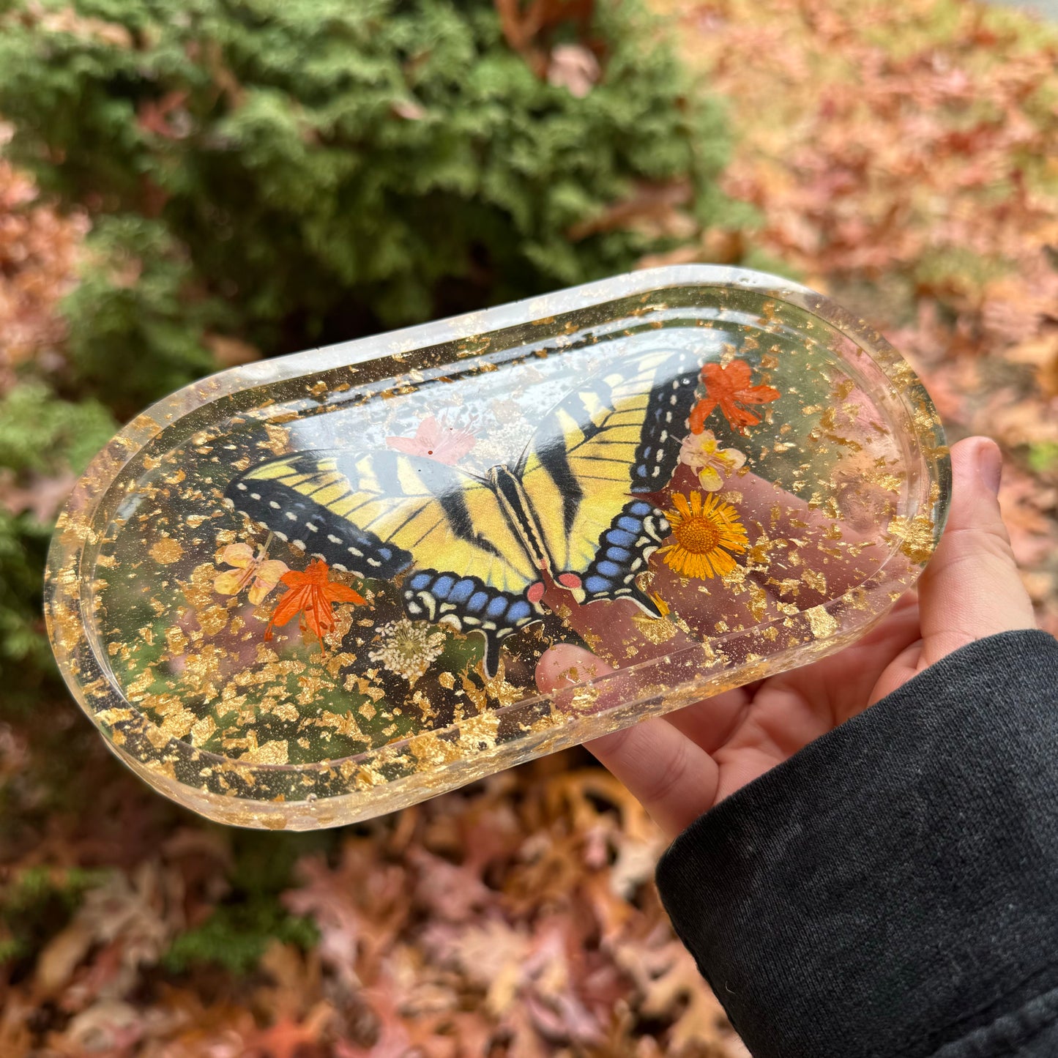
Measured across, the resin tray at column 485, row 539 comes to 9 cm.
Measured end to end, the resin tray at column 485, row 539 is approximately 20 cm.
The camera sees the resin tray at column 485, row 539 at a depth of 24 cm.
